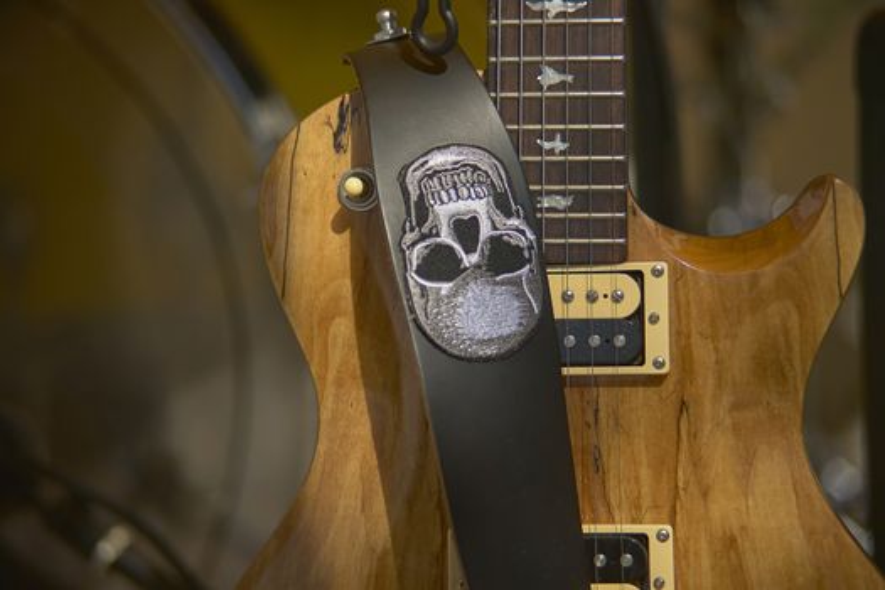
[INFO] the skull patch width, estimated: 50 mm
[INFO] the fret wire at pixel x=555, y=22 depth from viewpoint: 778 mm
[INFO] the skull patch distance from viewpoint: 713 mm
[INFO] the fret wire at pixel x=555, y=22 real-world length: 54 mm
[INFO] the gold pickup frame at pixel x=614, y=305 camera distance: 766 mm
